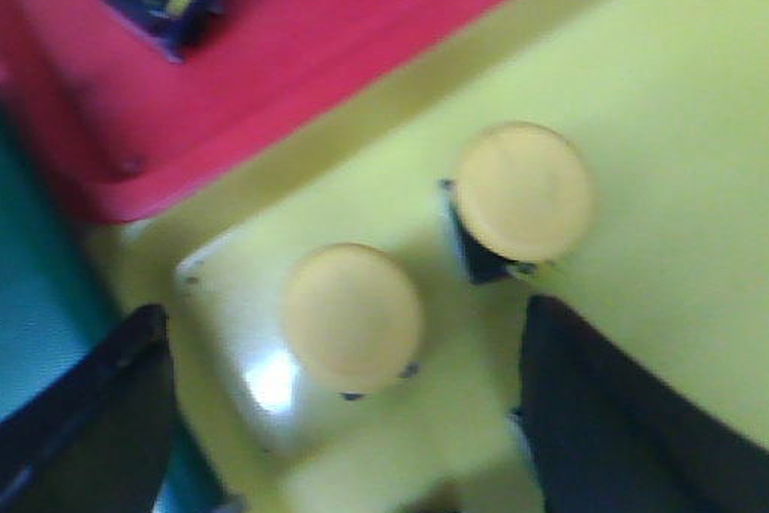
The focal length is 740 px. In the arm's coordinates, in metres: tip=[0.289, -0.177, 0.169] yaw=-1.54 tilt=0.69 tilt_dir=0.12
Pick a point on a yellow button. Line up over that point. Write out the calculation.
Yellow button: pixel (353, 323)
Going straight down, the gripper lands at: (382, 378)
Offset right in the image ~ -0.007 m
Offset up in the image ~ 0.013 m
Image right, in the arm's axes = (cos(yaw), sin(yaw)) = (cos(-1.54), sin(-1.54)) = (0.031, -1.000)
Image up, in the arm's axes = (-sin(yaw), cos(yaw)) = (1.000, 0.031)
Move = offset right * image right + offset up * image up = -0.007 * (0.031, -1.000) + 0.013 * (1.000, 0.031) = (0.013, 0.007) m
Target = tip + move = (0.289, -0.177) + (0.013, 0.007) = (0.302, -0.170) m
Length of the move = sqrt(0.013**2 + 0.007**2) = 0.015 m
Lined up before moving (within 0.02 m)? 0.015 < 0.02, so yes
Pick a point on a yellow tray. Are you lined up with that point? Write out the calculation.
Yellow tray: pixel (672, 50)
Going straight down, the gripper lands at: (382, 378)
Offset right in the image ~ 0.114 m
Offset up in the image ~ 0.123 m
Image right, in the arm's axes = (cos(yaw), sin(yaw)) = (cos(-1.54), sin(-1.54)) = (0.031, -1.000)
Image up, in the arm's axes = (-sin(yaw), cos(yaw)) = (1.000, 0.031)
Move = offset right * image right + offset up * image up = 0.114 * (0.031, -1.000) + 0.123 * (1.000, 0.031) = (0.127, -0.110) m
Target = tip + move = (0.289, -0.177) + (0.127, -0.110) = (0.416, -0.287) m
Length of the move = sqrt(0.127**2 + (-0.110)**2) = 0.168 m
Lined up (within 0.02 m)? 0.168 >= 0.02, so no
